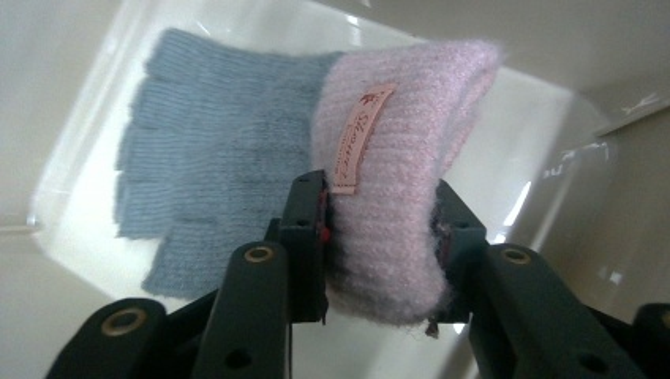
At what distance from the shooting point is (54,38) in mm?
163

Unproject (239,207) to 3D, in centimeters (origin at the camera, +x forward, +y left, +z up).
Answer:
(12.6, 3.5, -0.6)

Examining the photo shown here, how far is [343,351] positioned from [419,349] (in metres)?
0.032

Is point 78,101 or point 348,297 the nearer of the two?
point 348,297

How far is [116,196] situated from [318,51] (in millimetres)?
114

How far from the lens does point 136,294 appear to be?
16.8 centimetres

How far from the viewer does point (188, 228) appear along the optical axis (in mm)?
126

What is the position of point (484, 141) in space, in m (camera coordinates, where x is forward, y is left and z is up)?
(0.142, -0.062, 0.020)

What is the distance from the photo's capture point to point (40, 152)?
6.99 inches

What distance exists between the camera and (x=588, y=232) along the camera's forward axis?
0.433 feet

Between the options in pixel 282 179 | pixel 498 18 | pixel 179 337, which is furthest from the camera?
pixel 498 18

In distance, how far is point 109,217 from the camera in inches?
6.90

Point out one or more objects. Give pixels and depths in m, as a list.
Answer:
- bin (79, 63): 0.178 m
- knit glove (237, 135): 0.141 m

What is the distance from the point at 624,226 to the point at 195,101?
183 mm

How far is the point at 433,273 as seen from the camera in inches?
2.99

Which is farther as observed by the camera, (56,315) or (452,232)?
(56,315)

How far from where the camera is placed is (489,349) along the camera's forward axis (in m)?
0.066

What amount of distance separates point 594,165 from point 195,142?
0.164 m
